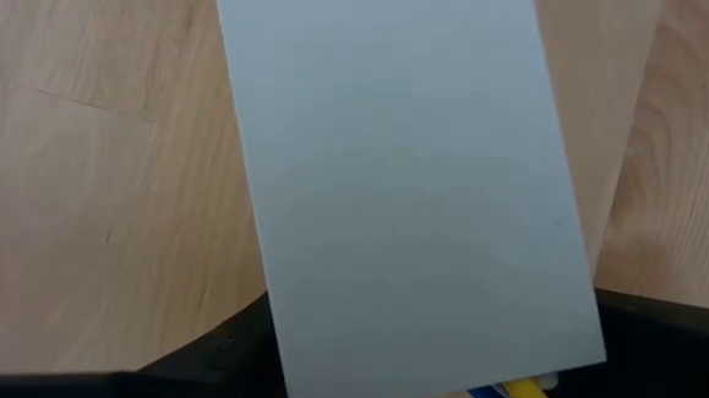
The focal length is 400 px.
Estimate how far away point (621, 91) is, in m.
0.11
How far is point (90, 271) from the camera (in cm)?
10.9
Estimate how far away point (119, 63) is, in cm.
11.0
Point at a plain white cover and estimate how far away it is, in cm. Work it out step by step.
Pixel: (430, 289)
Edge pixels: (256, 212), (563, 156)
Apparent span = √((563 − 256)² + (212 − 156)²) = 312 px
Real span ≈ 5.8 cm
Distance from the camera = focal length × real span ÷ apparent span = 400 × 5.8 ÷ 312 = 7.4 cm
